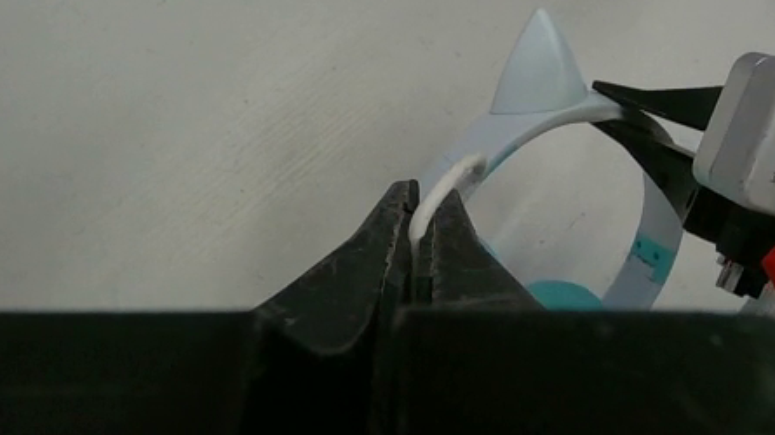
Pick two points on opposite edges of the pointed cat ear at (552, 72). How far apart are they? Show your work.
Actual size ~ 3.7 cm
Edges: (508, 58), (584, 83)
Size in pixels = sqrt((584 - 508)**2 + (83 - 58)**2) = 80 px
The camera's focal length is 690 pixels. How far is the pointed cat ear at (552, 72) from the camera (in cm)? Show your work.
Depth = focal length * actual size / size in pixels = 690 * 3.7 / 80 = 31.9 cm
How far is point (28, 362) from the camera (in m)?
0.033
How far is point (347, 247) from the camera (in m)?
0.105
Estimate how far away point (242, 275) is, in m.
0.448
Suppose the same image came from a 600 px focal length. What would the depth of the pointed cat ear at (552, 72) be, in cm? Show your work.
Depth = focal length * actual size / size in pixels = 600 * 3.7 / 80 = 27.8 cm
